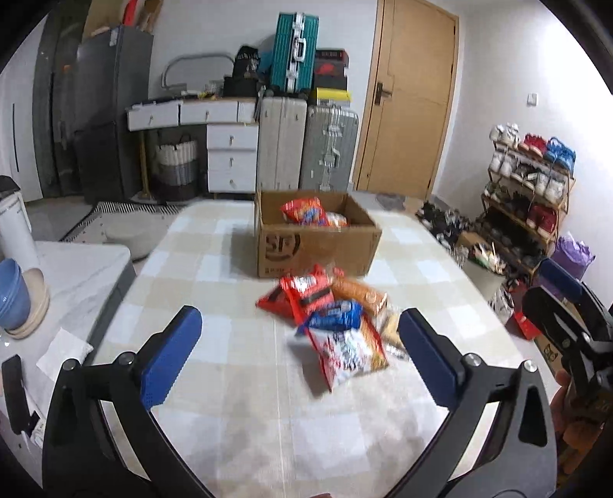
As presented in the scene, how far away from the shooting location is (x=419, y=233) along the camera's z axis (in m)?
0.81

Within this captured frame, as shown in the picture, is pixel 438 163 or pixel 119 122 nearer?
pixel 119 122

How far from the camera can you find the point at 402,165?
2.92 metres

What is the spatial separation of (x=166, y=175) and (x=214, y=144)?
0.51m

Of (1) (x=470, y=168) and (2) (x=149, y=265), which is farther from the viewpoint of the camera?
(1) (x=470, y=168)

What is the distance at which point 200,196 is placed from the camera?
2.08m

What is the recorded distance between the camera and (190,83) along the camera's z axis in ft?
5.32

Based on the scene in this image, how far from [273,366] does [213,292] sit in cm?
20.2

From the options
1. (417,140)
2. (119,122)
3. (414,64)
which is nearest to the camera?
(119,122)

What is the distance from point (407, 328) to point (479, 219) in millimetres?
2655

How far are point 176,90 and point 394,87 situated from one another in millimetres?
2484

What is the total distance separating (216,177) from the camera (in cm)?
193.1

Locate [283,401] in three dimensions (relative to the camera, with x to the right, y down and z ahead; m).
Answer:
(-0.031, 0.214, 0.283)

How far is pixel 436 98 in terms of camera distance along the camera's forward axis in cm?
243.9

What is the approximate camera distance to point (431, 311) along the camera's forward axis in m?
0.47

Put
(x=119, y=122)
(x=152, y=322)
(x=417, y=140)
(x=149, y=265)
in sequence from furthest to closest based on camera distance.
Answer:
(x=417, y=140), (x=119, y=122), (x=149, y=265), (x=152, y=322)

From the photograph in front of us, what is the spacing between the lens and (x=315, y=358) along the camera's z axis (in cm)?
35.4

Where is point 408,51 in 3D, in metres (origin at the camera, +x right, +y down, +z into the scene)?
(1.313, -2.482, 2.023)

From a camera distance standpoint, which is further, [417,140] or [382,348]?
[417,140]

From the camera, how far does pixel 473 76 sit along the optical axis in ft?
6.54

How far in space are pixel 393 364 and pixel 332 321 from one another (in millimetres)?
134

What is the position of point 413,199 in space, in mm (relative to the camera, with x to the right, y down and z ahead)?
(1544, -699, 3133)

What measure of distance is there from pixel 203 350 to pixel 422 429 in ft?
1.19
